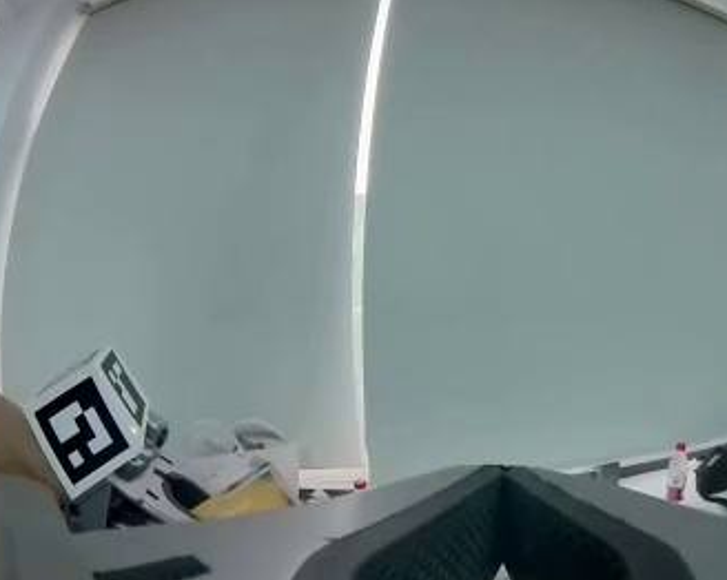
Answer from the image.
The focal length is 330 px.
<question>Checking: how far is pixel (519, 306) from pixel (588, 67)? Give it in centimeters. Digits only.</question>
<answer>92.8</answer>
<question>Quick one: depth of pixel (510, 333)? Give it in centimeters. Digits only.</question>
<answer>92.1</answer>
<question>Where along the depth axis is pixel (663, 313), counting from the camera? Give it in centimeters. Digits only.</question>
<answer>80.5</answer>
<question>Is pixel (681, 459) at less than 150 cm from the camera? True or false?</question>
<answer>true</answer>
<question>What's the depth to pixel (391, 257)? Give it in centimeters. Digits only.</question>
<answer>100.7</answer>
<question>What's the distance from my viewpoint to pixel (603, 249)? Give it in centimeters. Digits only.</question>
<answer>86.4</answer>
